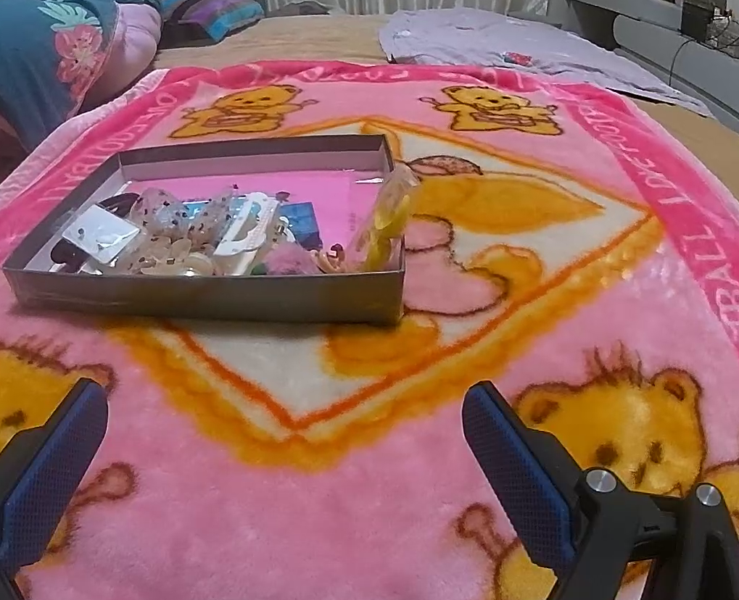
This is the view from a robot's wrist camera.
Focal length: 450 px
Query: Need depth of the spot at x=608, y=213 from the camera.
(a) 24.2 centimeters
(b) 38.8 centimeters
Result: b
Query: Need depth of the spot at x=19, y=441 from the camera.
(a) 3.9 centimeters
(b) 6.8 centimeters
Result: b
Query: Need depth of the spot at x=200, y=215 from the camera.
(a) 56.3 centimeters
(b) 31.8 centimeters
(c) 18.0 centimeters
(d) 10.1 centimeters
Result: b
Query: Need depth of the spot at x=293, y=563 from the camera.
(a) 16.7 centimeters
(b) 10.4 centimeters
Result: a
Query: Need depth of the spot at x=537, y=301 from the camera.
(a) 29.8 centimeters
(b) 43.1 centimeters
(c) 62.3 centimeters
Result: a
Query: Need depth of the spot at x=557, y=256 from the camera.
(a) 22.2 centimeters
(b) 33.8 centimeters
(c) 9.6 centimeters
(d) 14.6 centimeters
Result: b
